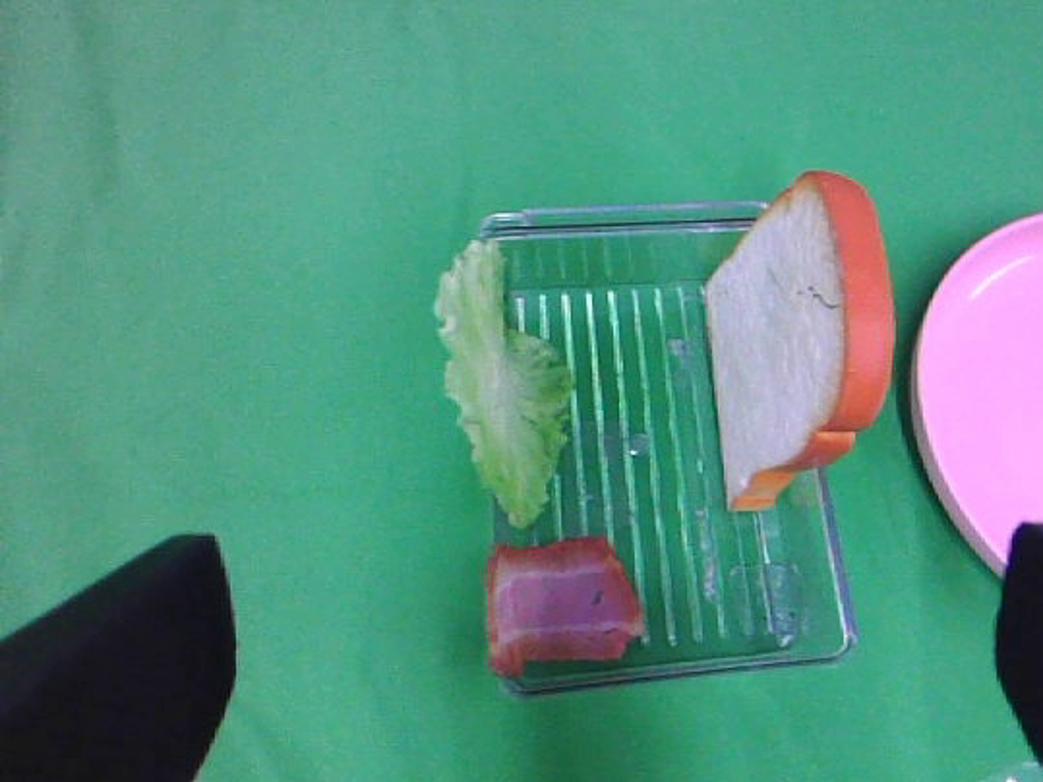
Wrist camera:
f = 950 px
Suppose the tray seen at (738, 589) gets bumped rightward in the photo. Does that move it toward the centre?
no
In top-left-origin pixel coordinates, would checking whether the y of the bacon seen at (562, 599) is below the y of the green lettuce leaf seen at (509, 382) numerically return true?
no
